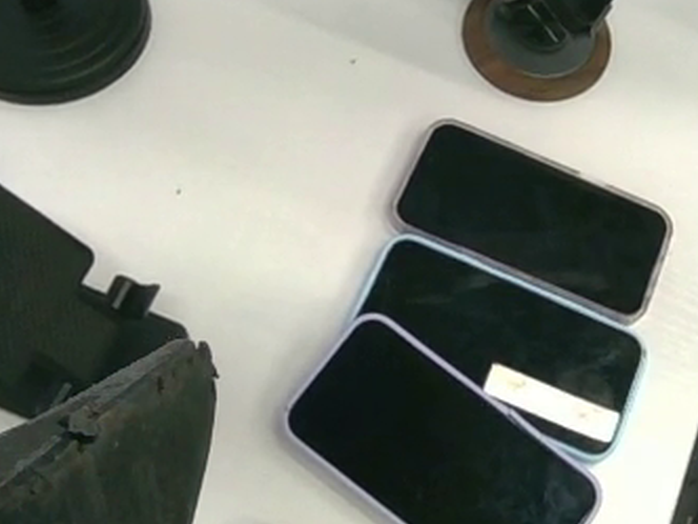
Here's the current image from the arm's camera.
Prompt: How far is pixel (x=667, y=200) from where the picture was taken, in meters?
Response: 0.513m

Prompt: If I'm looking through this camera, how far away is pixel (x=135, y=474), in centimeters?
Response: 12.0cm

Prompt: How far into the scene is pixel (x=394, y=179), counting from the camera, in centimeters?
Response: 51.4cm

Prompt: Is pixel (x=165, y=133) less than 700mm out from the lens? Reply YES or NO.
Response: YES

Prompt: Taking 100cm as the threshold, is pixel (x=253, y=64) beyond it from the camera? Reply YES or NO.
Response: NO

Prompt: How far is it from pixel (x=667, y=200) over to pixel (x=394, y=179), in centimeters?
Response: 16.1cm

